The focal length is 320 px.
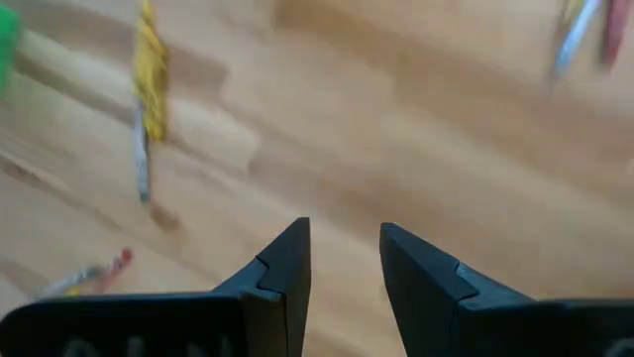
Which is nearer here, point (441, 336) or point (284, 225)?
point (441, 336)

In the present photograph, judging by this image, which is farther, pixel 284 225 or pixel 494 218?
pixel 284 225

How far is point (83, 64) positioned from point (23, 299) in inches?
9.93

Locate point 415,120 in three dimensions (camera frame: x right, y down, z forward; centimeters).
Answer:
(7.2, -4.5, 25.0)

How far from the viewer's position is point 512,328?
0.046 m

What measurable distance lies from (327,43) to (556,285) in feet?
0.835

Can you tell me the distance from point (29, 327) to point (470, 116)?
260 mm

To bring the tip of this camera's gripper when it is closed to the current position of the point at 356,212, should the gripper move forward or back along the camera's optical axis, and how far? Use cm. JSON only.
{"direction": "forward", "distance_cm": 15.3}

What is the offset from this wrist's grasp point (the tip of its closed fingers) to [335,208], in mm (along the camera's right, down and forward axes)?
(0, 6, 156)

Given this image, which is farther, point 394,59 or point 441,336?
point 394,59

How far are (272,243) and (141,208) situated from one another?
0.270m

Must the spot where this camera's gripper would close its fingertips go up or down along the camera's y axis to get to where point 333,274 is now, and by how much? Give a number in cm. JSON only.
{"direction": "down", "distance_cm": 6.1}

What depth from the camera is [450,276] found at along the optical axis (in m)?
0.069

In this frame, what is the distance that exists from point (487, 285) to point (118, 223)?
0.336m

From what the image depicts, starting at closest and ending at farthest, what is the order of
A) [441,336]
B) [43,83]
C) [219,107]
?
[441,336], [219,107], [43,83]

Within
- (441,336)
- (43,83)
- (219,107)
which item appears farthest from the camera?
(43,83)

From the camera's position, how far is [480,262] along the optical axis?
24.5cm

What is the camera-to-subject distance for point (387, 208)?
25.7cm

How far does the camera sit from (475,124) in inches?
9.51

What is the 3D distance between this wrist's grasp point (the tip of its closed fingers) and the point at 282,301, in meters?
0.054

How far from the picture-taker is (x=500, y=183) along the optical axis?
0.240 meters

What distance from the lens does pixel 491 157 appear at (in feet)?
0.788

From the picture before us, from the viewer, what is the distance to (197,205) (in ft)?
0.952

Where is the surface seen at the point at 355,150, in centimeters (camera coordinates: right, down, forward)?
(2.6, -2.3, 26.0)

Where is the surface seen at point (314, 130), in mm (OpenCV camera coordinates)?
(-7, -40, 266)

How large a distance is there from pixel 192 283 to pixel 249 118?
15.9 centimetres

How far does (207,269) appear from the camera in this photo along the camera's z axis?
0.954 ft
